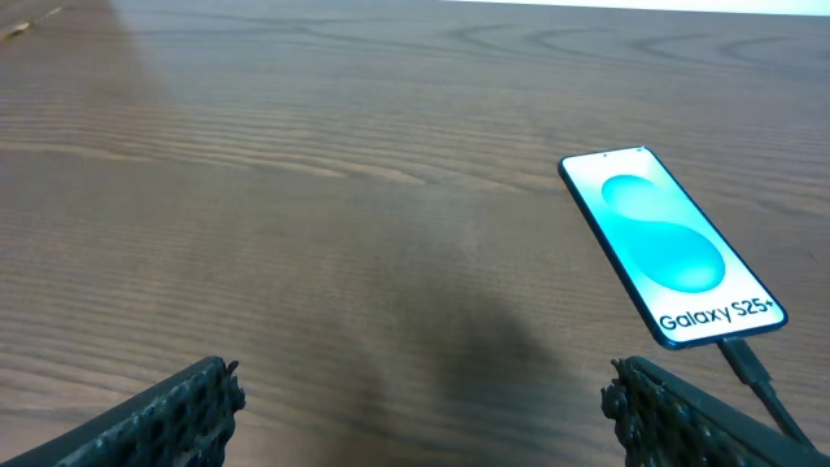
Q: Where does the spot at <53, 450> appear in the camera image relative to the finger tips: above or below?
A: below
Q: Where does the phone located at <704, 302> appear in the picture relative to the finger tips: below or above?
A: above
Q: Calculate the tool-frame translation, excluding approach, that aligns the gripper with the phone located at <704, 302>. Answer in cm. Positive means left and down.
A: (-16.3, 6.6)
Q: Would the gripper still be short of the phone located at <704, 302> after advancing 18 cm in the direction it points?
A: no
